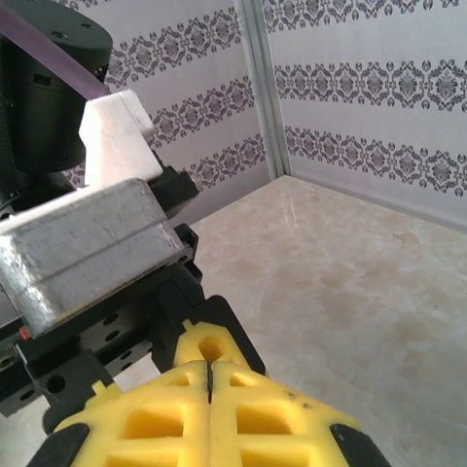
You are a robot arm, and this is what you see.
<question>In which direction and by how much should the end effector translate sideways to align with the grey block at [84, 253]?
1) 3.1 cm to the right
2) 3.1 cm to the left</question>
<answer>2</answer>
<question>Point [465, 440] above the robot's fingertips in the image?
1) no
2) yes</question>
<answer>1</answer>
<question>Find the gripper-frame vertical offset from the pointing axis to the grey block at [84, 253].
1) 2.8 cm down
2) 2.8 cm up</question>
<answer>2</answer>
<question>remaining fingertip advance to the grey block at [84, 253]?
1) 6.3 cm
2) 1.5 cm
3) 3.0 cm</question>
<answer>2</answer>
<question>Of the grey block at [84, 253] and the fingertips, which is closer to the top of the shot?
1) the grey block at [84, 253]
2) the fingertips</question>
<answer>1</answer>
